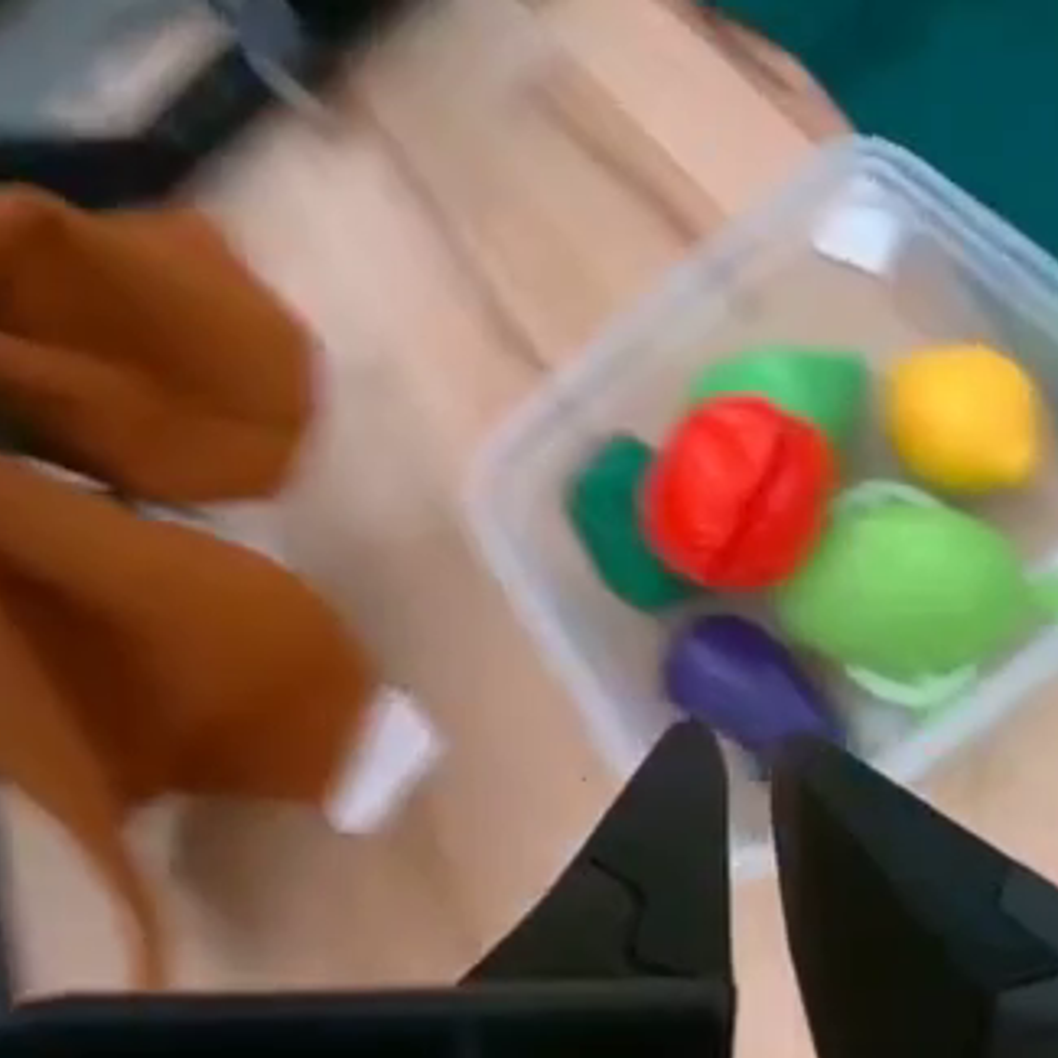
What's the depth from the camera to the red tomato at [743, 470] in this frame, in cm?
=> 27.7 cm
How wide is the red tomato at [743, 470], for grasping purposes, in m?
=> 0.046 m
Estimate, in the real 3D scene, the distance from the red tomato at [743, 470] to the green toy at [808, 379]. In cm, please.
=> 6.5 cm
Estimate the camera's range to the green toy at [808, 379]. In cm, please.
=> 32.6 cm
